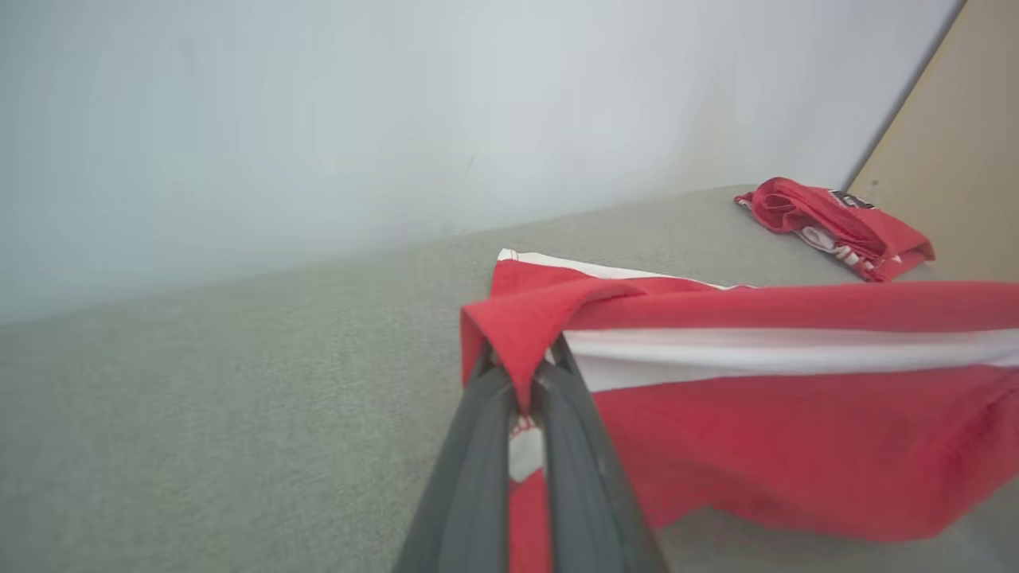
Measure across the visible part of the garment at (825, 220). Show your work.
Physical size ~ 18.8 cm
Edges: (760, 186), (914, 266)
Size in the image = sqrt((914 - 760)**2 + (266 - 186)**2) = 174 px
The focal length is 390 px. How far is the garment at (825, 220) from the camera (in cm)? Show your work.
Distance = focal length * physical size / size in the image = 390 * 18.8 / 174 = 42.1 cm
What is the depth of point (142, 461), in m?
0.18
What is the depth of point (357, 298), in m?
0.30
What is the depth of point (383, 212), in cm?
51.0
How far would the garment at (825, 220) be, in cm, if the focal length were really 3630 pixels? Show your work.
Distance = focal length * physical size / size in the image = 3630 * 18.8 / 174 = 392.2 cm
